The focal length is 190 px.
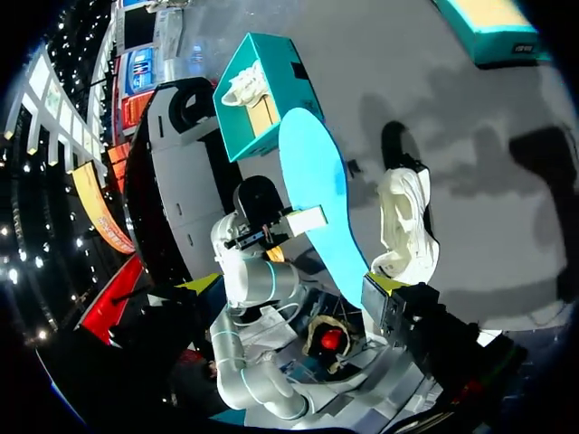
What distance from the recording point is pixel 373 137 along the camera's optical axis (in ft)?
1.24

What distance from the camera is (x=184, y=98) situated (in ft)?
7.04

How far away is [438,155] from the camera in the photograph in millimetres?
278

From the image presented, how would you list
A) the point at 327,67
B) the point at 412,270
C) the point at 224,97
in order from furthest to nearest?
1. the point at 224,97
2. the point at 327,67
3. the point at 412,270

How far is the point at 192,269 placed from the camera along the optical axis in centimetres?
225.7

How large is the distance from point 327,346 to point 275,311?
0.79 meters

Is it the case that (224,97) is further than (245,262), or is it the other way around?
(224,97)

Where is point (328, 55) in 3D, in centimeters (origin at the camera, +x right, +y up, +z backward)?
(8.7, 37.7, -35.8)

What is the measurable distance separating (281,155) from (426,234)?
334mm

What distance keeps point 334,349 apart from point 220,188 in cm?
251.7

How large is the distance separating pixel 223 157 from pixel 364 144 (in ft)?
8.44

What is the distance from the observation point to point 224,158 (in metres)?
2.62

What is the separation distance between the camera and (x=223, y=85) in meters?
0.56

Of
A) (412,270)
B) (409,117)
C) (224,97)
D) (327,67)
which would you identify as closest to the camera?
(409,117)

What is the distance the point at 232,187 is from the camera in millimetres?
2703

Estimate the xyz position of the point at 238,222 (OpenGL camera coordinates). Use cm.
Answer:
(-9.3, -2.5, -31.2)

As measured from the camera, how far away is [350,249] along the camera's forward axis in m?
0.20

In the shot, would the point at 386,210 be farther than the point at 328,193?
Yes

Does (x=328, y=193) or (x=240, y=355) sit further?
(x=240, y=355)

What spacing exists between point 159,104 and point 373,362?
3.42 meters

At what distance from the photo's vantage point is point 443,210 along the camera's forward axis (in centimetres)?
30.2

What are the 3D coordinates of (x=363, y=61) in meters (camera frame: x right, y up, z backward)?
(0.151, 0.319, -0.305)

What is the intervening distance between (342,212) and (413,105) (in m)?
0.28
